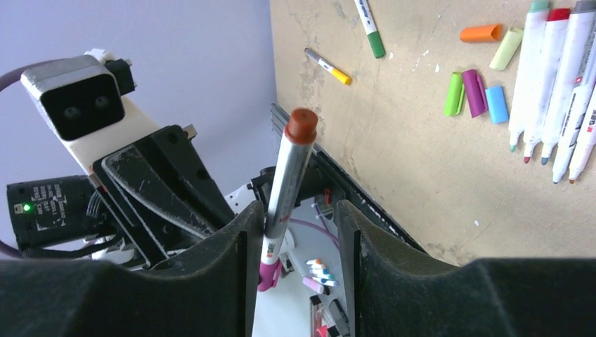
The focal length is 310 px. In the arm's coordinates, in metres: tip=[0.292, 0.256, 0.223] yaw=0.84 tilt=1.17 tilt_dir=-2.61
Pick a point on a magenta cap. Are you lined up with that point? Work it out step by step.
Magenta cap: at (472, 80)
Where the gripper would land if lowered vertically: (554, 129)
Offset right in the picture ≈ -0.076 m
Offset up in the picture ≈ 0.013 m
Picture right, in the arm's axes = (cos(yaw), sin(yaw)) = (cos(0.84), sin(0.84)) = (0.667, 0.745)
Picture up, in the arm's axes = (-sin(yaw), cos(yaw)) = (-0.745, 0.667)
Move = offset right × picture right + offset up × picture up = -0.076 × (0.667, 0.745) + 0.013 × (-0.745, 0.667) = (-0.060, -0.048) m
Target = tip + move = (0.292, 0.256) + (-0.060, -0.048) = (0.232, 0.208) m
Distance to move = √((-0.060)² + (-0.048)²) = 0.077 m
Lined up (within 0.02 m)? 0.077 ≥ 0.02, so no
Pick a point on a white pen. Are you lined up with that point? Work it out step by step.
White pen: at (582, 17)
Where the gripper would land if lowered vertically: (554, 129)
Offset right in the picture ≈ -0.015 m, ignoring height (the point only appears right of the landing spot because of the viewpoint)
Offset up in the picture ≈ 0.070 m
Picture right, in the arm's axes = (cos(yaw), sin(yaw)) = (cos(0.84), sin(0.84)) = (0.667, 0.745)
Picture up, in the arm's axes = (-sin(yaw), cos(yaw)) = (-0.745, 0.667)
Move = offset right × picture right + offset up × picture up = -0.015 × (0.667, 0.745) + 0.070 × (-0.745, 0.667) = (-0.062, 0.036) m
Target = tip + move = (0.292, 0.256) + (-0.062, 0.036) = (0.230, 0.292) m
Distance to move = √((-0.062)² + 0.036²) = 0.072 m
Lined up (within 0.02 m)? 0.072 ≥ 0.02, so no
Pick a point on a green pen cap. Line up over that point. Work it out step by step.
Green pen cap: at (454, 101)
Where the gripper would land if lowered vertically: (554, 129)
Offset right in the picture ≈ -0.089 m
Offset up in the picture ≈ -0.011 m, ignoring height (the point only appears above the landing spot because of the viewpoint)
Picture right, in the arm's axes = (cos(yaw), sin(yaw)) = (cos(0.84), sin(0.84)) = (0.667, 0.745)
Picture up, in the arm's axes = (-sin(yaw), cos(yaw)) = (-0.745, 0.667)
Move = offset right × picture right + offset up × picture up = -0.089 × (0.667, 0.745) + (-0.011) × (-0.745, 0.667) = (-0.051, -0.074) m
Target = tip + move = (0.292, 0.256) + (-0.051, -0.074) = (0.241, 0.182) m
Distance to move = √((-0.051)² + (-0.074)²) = 0.090 m
Lined up already (within 0.02 m)? 0.090 ≥ 0.02, so no
